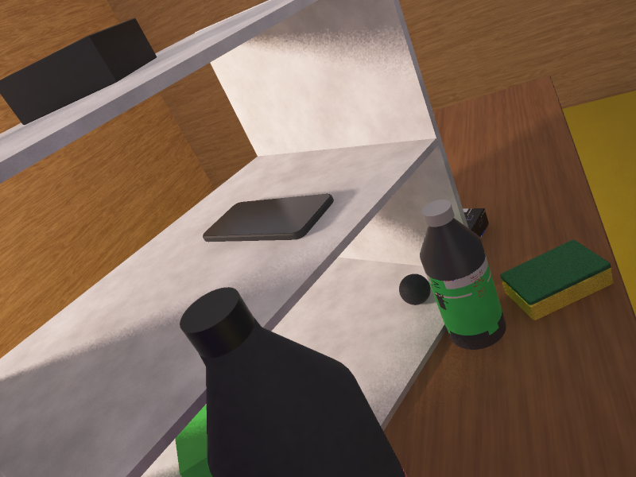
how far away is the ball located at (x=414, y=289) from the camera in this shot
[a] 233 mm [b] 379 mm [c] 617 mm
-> [c] 617 mm
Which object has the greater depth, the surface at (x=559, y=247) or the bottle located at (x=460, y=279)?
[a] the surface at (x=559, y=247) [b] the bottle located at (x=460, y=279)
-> [a] the surface at (x=559, y=247)
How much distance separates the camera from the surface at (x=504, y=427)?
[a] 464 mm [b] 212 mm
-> [a] 464 mm
